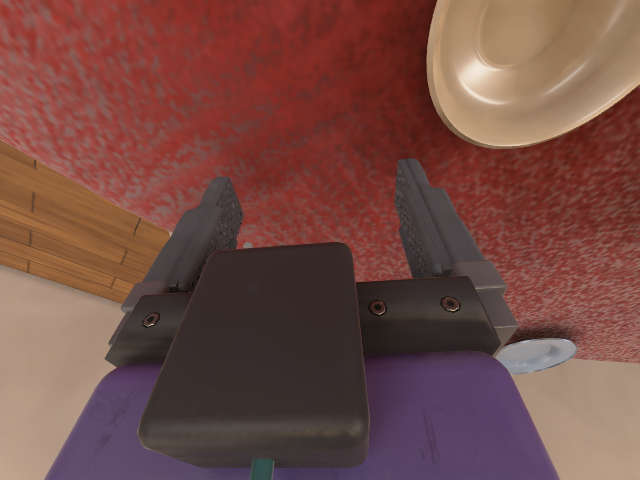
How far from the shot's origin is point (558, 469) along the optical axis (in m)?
1.603

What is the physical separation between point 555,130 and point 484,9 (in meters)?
0.059

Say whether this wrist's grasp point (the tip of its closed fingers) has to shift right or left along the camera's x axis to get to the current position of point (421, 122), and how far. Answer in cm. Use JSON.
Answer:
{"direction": "right", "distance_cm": 5.9}

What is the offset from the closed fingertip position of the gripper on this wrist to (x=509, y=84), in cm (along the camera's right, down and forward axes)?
(9.1, -4.3, -2.9)

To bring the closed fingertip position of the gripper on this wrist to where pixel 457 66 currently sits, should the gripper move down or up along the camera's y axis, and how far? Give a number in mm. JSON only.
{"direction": "up", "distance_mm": 48}

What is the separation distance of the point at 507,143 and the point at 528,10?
0.051 m

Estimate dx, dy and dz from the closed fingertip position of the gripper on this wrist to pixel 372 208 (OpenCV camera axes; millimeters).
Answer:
(40, 7, 34)

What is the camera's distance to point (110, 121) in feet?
0.492

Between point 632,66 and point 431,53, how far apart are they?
81 millimetres

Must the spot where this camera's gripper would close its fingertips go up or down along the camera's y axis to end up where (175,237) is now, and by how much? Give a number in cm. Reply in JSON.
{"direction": "down", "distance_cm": 2.8}

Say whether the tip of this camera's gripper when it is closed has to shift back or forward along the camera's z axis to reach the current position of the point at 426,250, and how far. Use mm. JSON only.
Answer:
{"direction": "back", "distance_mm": 59}

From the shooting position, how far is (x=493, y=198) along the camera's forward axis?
18.2 cm

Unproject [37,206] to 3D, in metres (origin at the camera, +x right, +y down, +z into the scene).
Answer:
(-1.174, -0.139, 1.128)

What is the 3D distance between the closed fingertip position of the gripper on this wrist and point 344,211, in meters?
0.042

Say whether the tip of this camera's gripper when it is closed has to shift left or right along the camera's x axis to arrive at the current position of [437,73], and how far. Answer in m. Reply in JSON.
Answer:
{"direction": "right", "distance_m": 0.048}

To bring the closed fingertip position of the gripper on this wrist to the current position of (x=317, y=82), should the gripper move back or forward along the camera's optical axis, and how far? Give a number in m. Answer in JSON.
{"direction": "back", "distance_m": 0.020}

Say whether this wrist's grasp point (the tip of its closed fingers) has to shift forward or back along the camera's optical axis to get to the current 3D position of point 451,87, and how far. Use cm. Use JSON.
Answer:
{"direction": "back", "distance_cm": 3.3}

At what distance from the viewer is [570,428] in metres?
1.640

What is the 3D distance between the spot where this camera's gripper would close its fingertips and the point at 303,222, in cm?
4.7

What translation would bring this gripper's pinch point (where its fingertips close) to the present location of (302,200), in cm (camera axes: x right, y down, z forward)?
(-0.9, 0.2, 3.0)
